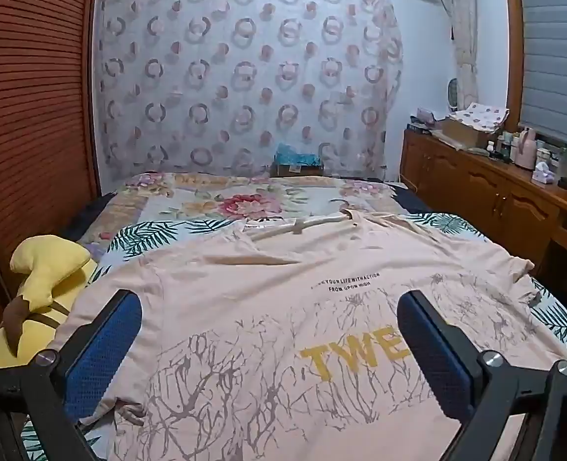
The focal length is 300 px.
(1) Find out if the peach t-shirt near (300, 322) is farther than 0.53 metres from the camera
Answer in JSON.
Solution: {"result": false}
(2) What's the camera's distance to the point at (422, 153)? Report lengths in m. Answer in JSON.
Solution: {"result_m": 1.96}
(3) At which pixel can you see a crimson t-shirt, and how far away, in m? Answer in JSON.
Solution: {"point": null, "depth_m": null}
